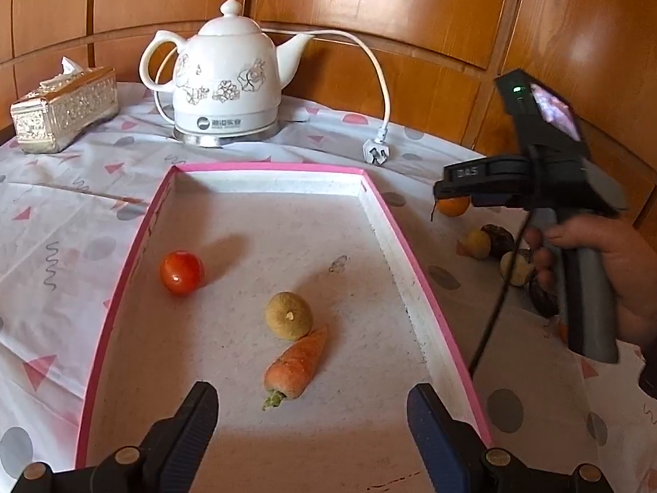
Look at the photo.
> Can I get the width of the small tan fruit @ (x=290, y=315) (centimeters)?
My estimate is 2.5 centimeters.
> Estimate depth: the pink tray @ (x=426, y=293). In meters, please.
The camera is 0.208 meters from the pink tray @ (x=426, y=293).
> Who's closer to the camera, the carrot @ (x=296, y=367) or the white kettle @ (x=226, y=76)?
Looks like the carrot.
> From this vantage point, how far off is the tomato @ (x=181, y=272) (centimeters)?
I'd estimate 19.9 centimeters.
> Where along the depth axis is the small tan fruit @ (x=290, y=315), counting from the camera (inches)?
7.3 inches from the camera.
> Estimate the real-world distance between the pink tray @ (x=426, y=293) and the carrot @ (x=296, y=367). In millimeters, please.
Straight line: 97 millimeters.
